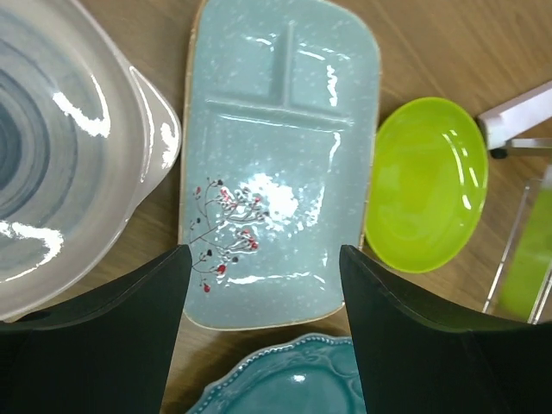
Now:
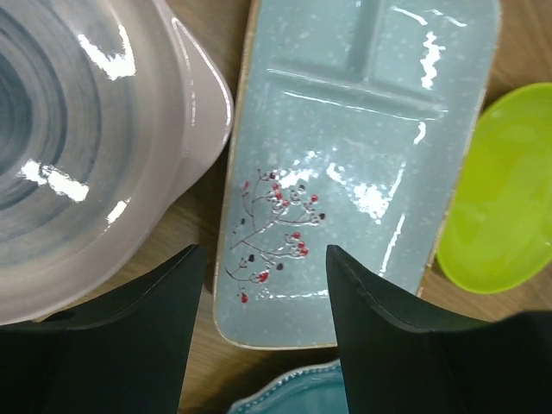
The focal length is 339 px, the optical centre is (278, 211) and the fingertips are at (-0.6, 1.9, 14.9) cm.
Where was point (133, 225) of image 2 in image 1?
[105, 229]
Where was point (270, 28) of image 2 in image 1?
[205, 69]
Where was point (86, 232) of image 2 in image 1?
[66, 238]
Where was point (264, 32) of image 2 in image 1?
[200, 72]
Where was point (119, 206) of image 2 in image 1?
[94, 215]
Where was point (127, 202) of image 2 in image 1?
[100, 211]
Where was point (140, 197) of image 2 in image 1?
[110, 206]
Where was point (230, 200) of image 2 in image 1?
[185, 201]
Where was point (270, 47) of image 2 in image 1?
[206, 83]
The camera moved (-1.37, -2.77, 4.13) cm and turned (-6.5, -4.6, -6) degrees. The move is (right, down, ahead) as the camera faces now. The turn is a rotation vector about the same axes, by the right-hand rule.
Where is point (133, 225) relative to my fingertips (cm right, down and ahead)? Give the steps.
Match in image 1: (105, 229)
Lens distortion: small
With the camera's turn undone = (105, 229) rotated by (6.5, 4.6, 6) degrees = (139, 174)
Disparity in y = 174 - 225 = -51 px
Pixels from centre = 174 - 211 = -37 px
Depth = (focal length * move down - pixels from centre * move ahead) / disparity = (339 * (-2.77) - (-37) * 4.13) / (-51) = (-939.03 - (-152.81)) / (-51) = -786.22 / (-51) = 15.4 cm
Right of the camera = (x - centre x) * depth / focal length = (133 - 278) * 15.4 / 339 = -6.6 cm
Down from the camera = (y - centre y) * depth / focal length = (225 - 211) * 15.4 / 339 = 0.6 cm
Offset = (right, down, depth) - fingertips = (-6.6, 0.6, 15.4) - (-0.6, 1.9, 14.9) = (-6.0, -1.3, 0.5) cm
If I closed now, would that point be between the fingertips? no
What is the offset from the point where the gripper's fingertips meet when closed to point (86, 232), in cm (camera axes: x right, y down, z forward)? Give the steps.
Match in image 1: (66, 238)
Lens distortion: small
With the camera's turn undone = (66, 238) rotated by (6.5, 4.6, 6) degrees = (102, 179)
Disparity in y = 179 - 232 = -53 px
Pixels from centre = 179 - 211 = -32 px
Depth = (focal length * move down - pixels from centre * move ahead) / disparity = (339 * (-2.77) - (-32) * 4.13) / (-53) = (-939.03 - (-132.16)) / (-53) = -806.87 / (-53) = 15.2 cm
Right of the camera = (x - centre x) * depth / focal length = (86 - 278) * 15.2 / 339 = -8.6 cm
Down from the camera = (y - centre y) * depth / focal length = (232 - 211) * 15.2 / 339 = 0.9 cm
Offset = (right, down, depth) - fingertips = (-8.6, 0.9, 15.2) - (-0.6, 1.9, 14.9) = (-8.0, -1.0, 0.3) cm
If I closed now, would that point be between the fingertips? no
